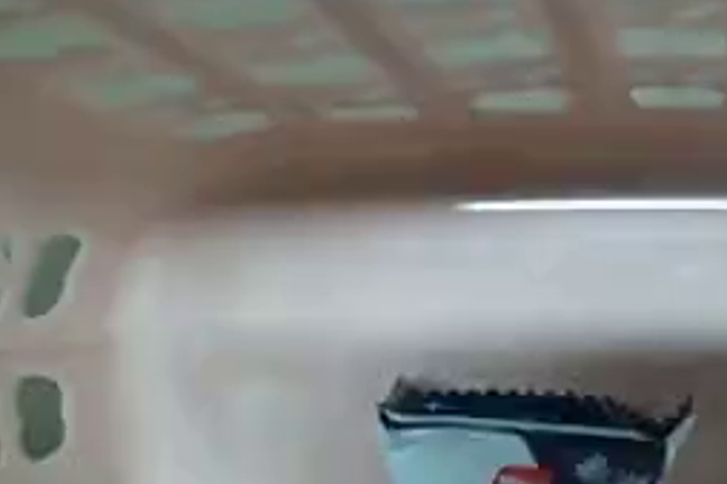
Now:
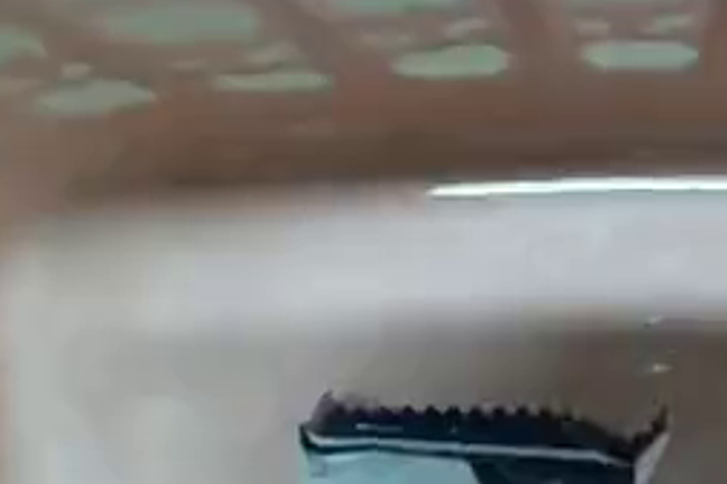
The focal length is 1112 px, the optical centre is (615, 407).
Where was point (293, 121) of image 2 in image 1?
[385, 148]
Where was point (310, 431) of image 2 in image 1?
[388, 409]
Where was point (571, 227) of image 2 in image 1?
[619, 244]
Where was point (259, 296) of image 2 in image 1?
[348, 295]
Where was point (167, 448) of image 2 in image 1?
[264, 424]
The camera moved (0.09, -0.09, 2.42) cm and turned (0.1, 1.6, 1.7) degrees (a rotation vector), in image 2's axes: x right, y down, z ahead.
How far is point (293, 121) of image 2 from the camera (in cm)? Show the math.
In image 1: (385, 148)
Lens distortion: small
Corrected for the turn = (385, 148) rotated by (-0.1, -1.6, -1.7) degrees = (345, 156)
Shift in x = 345 - 293 = 52 px
Pixels from centre = 345 - 615 = -270 px
Depth = (focal length * move right - pixels from centre * move ahead) / shift = (1112 * 0.09 - (-270) * 2.42) / 52 = (100.08 - (-653.4)) / 52 = 753.48 / 52 = 14.5 cm
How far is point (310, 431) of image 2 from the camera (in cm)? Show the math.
In image 1: (388, 409)
Lens distortion: small
Corrected for the turn = (388, 409) rotated by (-0.1, -1.6, -1.7) degrees = (356, 418)
Shift in x = 356 - 310 = 46 px
Pixels from centre = 356 - 615 = -259 px
Depth = (focal length * move right - pixels from centre * move ahead) / shift = (1112 * 0.09 - (-259) * 2.42) / 46 = (100.08 - (-626.78)) / 46 = 726.86 / 46 = 15.8 cm
